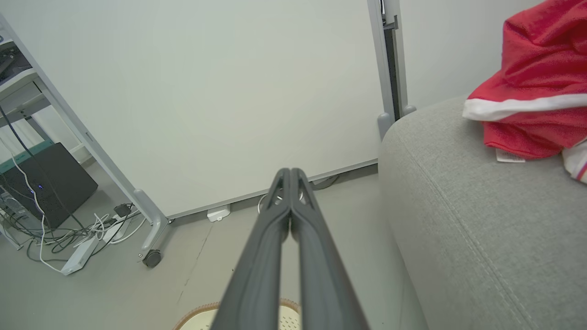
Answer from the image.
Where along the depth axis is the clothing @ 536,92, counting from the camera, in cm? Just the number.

21.6

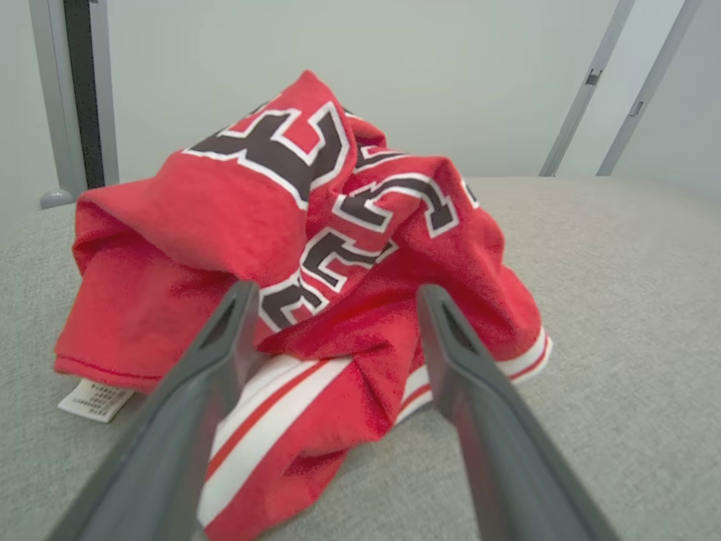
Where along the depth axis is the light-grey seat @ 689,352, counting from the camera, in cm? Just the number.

26.5

